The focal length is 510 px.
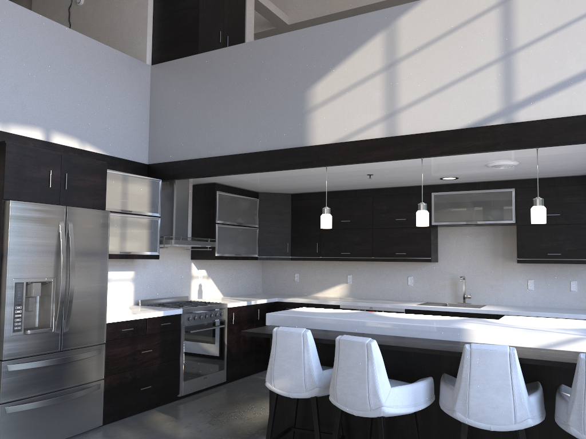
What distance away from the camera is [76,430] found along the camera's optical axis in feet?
12.7

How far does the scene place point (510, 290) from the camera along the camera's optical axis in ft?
19.0

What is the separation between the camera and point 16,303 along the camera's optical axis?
350cm

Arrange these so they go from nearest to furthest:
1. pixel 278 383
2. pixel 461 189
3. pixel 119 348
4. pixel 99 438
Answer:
1. pixel 278 383
2. pixel 99 438
3. pixel 119 348
4. pixel 461 189

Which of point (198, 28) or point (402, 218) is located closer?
point (198, 28)

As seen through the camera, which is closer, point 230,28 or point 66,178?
point 66,178

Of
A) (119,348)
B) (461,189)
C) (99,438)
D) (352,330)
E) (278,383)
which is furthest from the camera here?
(461,189)

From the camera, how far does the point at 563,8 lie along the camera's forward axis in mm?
3593

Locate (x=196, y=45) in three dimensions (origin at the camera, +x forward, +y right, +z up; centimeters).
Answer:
(534, -102, 192)

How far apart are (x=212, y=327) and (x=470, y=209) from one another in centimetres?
314

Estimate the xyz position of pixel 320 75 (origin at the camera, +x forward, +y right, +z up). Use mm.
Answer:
(4525, 248, 1354)

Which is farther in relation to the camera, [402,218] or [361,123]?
[402,218]

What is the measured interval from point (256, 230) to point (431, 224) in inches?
88.0

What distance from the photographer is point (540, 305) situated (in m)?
5.63

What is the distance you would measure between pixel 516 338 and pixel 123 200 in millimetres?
3518

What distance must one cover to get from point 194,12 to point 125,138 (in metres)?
1.52

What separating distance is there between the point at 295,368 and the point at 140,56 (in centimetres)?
407

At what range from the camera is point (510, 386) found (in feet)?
8.55

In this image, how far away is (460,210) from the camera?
19.0 feet

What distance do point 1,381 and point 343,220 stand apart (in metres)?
4.20

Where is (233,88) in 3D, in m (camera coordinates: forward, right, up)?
(5.00, -0.58, 1.36)

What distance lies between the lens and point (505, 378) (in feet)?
8.59

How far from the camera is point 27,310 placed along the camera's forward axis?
12.0 feet
